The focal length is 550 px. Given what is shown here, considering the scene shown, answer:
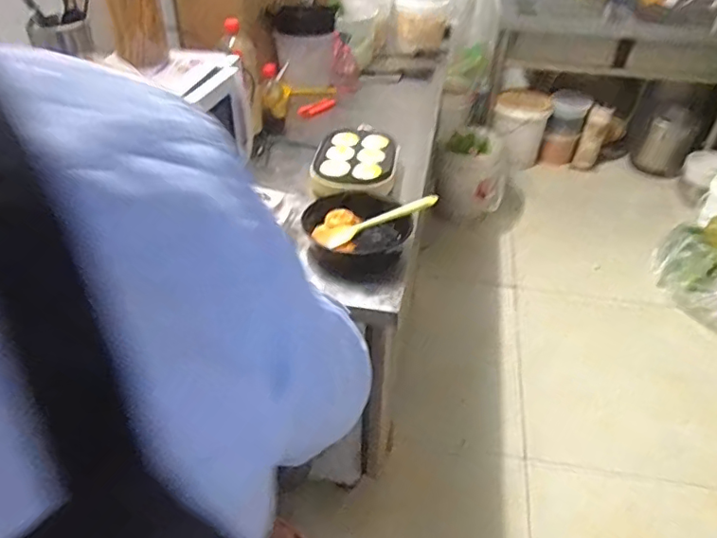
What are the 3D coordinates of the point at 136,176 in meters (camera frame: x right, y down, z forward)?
(-0.075, -0.031, 0.189)

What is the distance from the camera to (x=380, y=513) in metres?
1.477

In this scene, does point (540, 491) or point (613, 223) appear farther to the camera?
point (613, 223)

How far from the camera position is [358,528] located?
4.759 ft

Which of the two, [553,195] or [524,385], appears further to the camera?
[553,195]

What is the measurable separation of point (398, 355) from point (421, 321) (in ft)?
0.609

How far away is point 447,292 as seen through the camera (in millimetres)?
2075

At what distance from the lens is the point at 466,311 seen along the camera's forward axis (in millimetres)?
2062

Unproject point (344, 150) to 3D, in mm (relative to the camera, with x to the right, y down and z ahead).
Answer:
(-34, -289, 1347)

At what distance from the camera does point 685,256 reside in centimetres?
215.4

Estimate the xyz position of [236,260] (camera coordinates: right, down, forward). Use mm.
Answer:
(-48, -3, 218)

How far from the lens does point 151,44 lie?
123.9 cm

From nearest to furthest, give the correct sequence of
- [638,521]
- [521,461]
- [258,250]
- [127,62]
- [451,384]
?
[258,250] → [127,62] → [638,521] → [521,461] → [451,384]

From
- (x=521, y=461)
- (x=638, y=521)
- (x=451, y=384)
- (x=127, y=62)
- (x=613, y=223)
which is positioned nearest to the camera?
(x=127, y=62)

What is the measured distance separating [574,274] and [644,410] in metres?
0.711

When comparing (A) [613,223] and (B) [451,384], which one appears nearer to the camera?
(B) [451,384]

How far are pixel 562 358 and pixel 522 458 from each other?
1.583ft

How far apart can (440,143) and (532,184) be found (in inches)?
20.76

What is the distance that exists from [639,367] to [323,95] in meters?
1.448

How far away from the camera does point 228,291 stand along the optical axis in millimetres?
214

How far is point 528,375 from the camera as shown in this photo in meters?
1.912

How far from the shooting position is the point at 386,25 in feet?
6.776

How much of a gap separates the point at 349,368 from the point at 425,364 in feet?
5.082
